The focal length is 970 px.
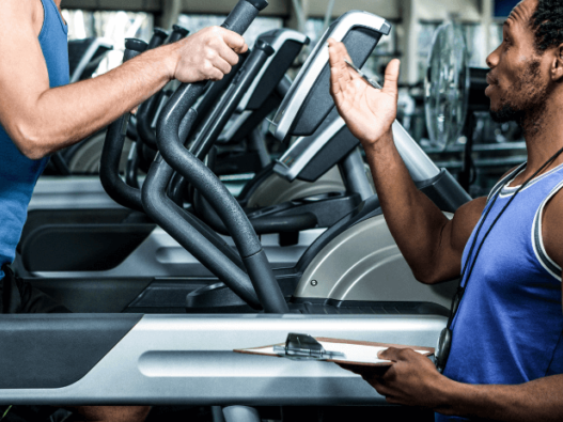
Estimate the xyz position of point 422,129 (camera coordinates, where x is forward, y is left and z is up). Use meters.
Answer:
(9.07, -1.32, 0.76)

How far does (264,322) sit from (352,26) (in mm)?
503

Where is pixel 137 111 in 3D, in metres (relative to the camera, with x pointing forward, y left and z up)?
(3.07, 0.46, 0.32)

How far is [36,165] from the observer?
1376 millimetres

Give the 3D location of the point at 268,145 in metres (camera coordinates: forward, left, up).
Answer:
(6.12, 0.08, 0.41)

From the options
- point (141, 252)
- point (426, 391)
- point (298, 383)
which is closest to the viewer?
point (426, 391)

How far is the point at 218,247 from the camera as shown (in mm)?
1522

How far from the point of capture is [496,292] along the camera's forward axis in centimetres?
111

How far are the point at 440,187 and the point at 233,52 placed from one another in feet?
2.37

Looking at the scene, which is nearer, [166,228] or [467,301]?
[467,301]

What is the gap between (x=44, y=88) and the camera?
1221mm

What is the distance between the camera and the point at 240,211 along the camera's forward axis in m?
1.42

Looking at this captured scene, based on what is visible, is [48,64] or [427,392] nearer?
[427,392]

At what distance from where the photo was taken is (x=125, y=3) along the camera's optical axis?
13.8 meters

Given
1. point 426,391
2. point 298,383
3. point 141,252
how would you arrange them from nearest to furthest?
point 426,391
point 298,383
point 141,252

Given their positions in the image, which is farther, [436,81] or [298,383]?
[436,81]

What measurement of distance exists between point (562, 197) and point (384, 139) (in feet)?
1.12

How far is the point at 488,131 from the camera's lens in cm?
761

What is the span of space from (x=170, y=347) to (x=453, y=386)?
1.27 ft

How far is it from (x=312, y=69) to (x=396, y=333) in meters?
0.45

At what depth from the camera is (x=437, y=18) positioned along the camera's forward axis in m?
16.9

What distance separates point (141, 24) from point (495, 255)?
44.6 ft

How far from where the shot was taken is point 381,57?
1513 cm
